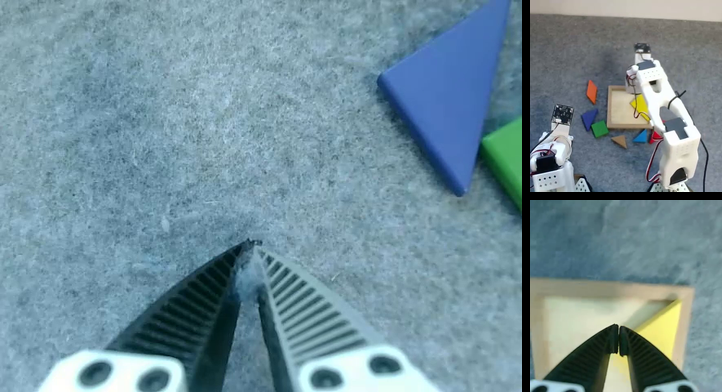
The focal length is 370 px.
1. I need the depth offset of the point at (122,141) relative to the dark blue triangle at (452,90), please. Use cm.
~3.6 centimetres
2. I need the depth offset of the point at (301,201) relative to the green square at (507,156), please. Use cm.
~2.3 centimetres
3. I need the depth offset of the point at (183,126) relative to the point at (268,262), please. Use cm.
~2.8 centimetres
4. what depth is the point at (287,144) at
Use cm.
~13.1 centimetres
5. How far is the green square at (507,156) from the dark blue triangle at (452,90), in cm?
~2.5 centimetres
